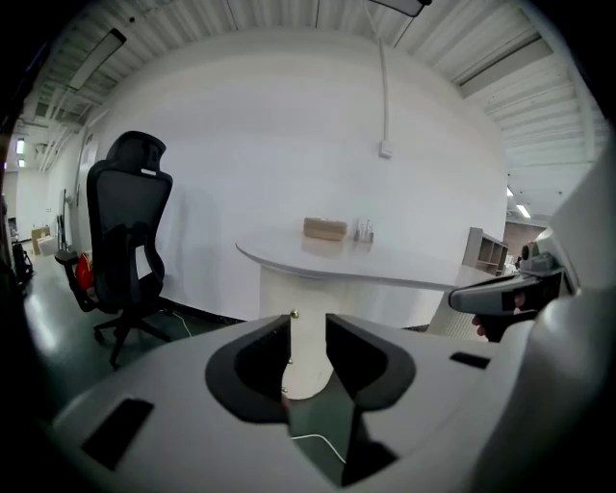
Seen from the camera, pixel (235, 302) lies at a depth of 0.886m.
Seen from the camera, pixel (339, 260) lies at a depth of 0.380m.
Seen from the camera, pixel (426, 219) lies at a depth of 0.832m.
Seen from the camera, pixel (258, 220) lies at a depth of 0.798m.
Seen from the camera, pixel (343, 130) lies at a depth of 0.711m.
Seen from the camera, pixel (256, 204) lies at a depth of 0.780m.
